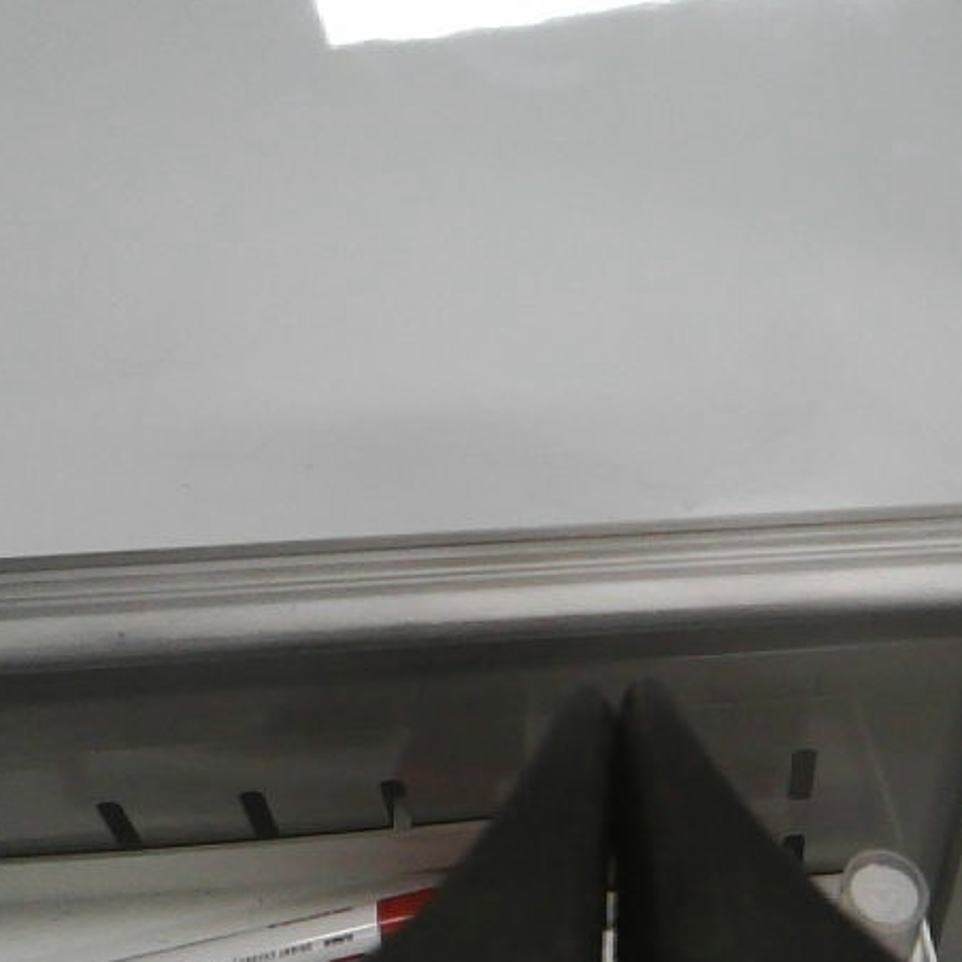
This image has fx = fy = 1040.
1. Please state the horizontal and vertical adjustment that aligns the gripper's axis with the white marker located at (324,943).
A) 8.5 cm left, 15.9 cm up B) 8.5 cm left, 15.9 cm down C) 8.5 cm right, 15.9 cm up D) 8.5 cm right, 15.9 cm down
B
